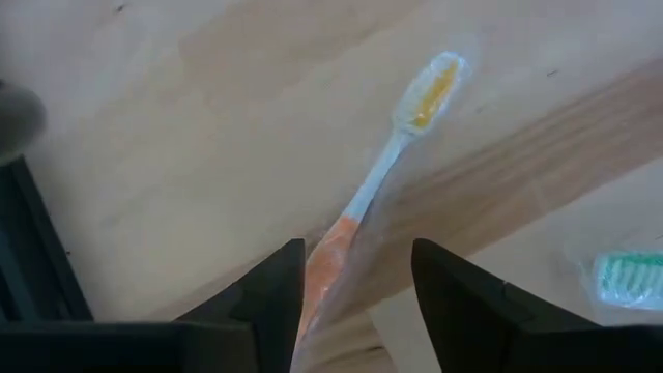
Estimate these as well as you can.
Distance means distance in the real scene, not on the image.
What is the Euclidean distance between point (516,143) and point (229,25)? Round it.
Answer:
5 inches
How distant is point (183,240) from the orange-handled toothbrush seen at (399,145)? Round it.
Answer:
4 inches
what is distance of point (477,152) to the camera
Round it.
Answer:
5 inches
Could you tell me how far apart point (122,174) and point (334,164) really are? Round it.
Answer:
3 inches
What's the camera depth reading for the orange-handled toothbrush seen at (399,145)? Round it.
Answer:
5 inches
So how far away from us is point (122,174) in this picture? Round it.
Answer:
5 inches
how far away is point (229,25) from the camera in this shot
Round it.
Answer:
5 inches
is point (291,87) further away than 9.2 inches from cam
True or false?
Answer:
false
